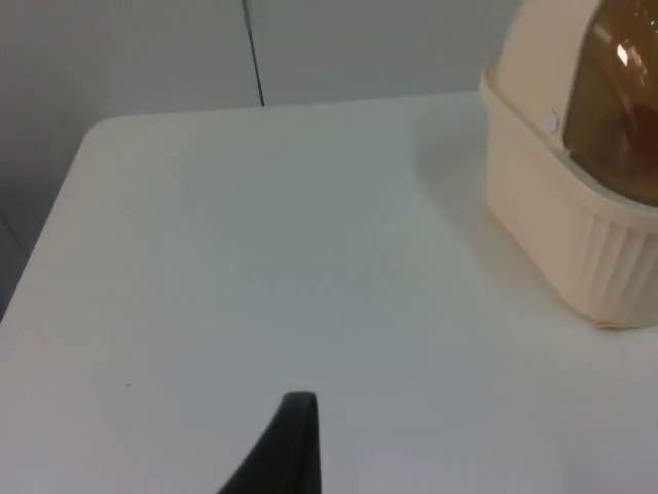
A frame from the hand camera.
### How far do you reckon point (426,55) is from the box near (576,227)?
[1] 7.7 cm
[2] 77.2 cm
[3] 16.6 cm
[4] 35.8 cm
[4]

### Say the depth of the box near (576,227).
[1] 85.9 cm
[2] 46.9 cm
[2]

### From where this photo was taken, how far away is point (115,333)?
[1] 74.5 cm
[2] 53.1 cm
[2]

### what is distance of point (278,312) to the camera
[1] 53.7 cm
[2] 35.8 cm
[1]

